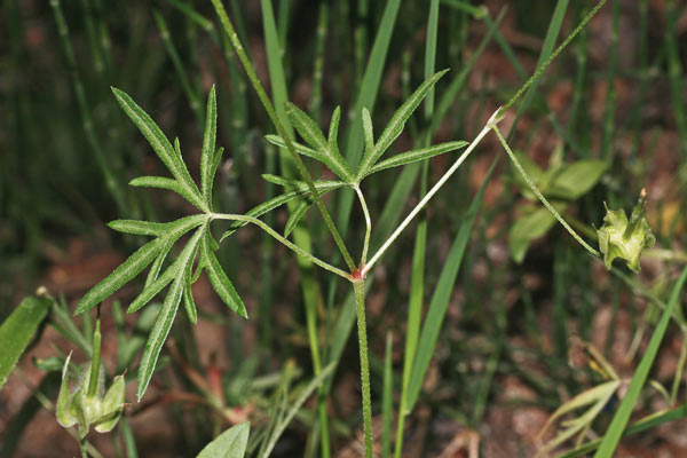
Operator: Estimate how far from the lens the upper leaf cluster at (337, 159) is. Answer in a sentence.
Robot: From the viewpoint of this photo, the upper leaf cluster at (337, 159) is 17.4 cm away.
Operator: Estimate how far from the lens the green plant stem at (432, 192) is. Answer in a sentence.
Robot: From the viewpoint of this photo, the green plant stem at (432, 192) is 17.2 cm away.
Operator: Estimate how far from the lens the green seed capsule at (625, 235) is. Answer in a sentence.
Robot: From the viewpoint of this photo, the green seed capsule at (625, 235) is 16.7 cm away.
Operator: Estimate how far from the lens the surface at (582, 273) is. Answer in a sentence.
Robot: From the viewpoint of this photo, the surface at (582, 273) is 27.6 cm away.
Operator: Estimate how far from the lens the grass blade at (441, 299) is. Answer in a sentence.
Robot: From the viewpoint of this photo, the grass blade at (441, 299) is 21.0 cm away.
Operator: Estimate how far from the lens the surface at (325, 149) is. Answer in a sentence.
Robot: From the viewpoint of this photo, the surface at (325, 149) is 17.3 cm away.
